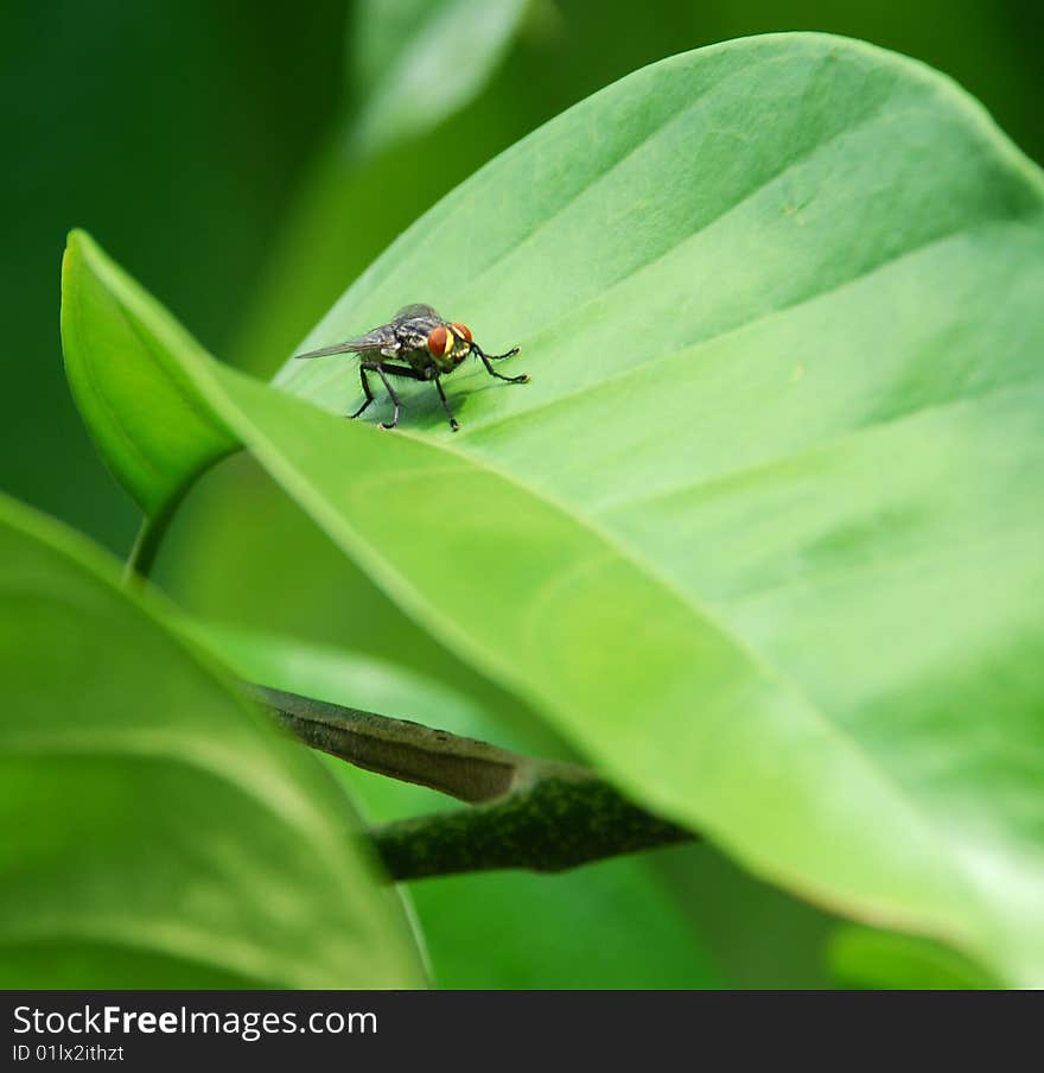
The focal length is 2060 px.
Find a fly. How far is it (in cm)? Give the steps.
Pixel: (415, 355)
Edge pixels: (294, 355), (517, 350)
Apparent size = √((517 - 294)² + (355 - 350)²) = 223 px
Real size ≈ 1.4 cm
Distance = focal length × real size / apparent size = 2060 × 1.4 / 223 = 12.9 cm
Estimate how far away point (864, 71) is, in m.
0.10
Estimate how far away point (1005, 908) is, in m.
0.08
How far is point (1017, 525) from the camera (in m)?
0.09
